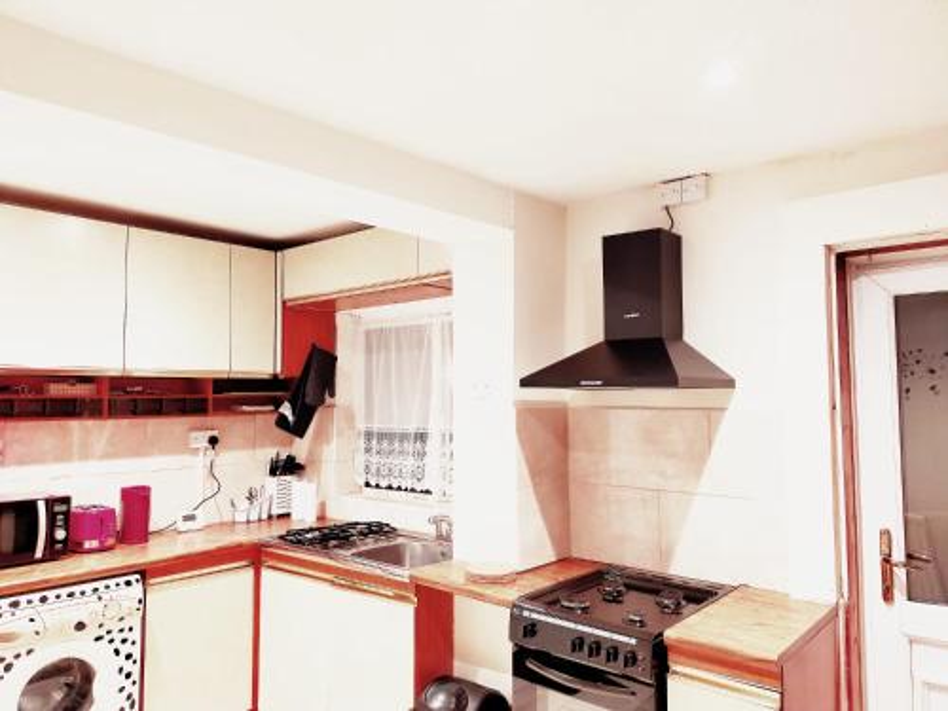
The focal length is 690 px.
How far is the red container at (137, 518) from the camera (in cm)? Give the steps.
Edges: (136, 484), (134, 544)
Actual size ≈ 26.9 cm
Apparent size = sqrt((136 - 134)^2 + (544 - 484)^2) = 60 px
Distance = focal length * actual size / apparent size = 690 * 26.9 / 60 = 309.4 cm
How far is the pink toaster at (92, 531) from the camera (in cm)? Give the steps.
Edges: (69, 528), (117, 528)
Actual size ≈ 20.4 cm
Apparent size = 117 - 69 = 48 px
Distance = focal length * actual size / apparent size = 690 * 20.4 / 48 = 293.2 cm
